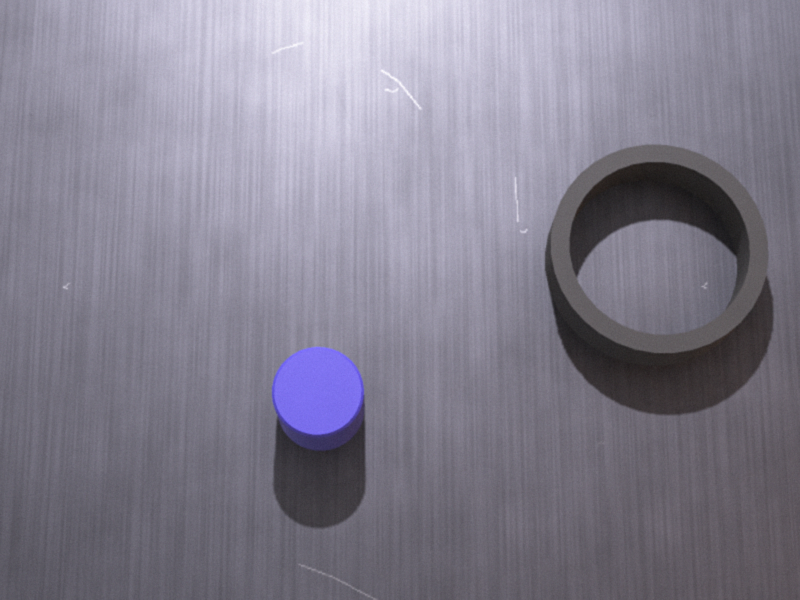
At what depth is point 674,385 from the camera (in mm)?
648

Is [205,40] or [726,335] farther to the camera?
[205,40]

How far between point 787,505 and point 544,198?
0.167 meters

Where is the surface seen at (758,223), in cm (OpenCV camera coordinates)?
(15.1, -3.2, 64.2)

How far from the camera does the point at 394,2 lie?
0.692 meters

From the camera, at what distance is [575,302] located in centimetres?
63.2

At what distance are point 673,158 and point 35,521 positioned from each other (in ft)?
1.012

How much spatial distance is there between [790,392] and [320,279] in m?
0.207

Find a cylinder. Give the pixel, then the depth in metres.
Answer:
(319, 398), 0.609 metres

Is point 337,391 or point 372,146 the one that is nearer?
point 337,391

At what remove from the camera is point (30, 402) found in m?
0.643

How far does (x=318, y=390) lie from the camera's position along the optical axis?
2.002 feet

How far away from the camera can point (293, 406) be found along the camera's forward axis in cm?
60.8

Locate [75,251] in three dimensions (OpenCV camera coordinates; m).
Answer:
(-0.141, -0.021, 0.660)

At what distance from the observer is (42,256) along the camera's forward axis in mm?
659

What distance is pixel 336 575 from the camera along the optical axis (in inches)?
24.62

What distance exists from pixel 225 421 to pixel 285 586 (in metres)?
0.074
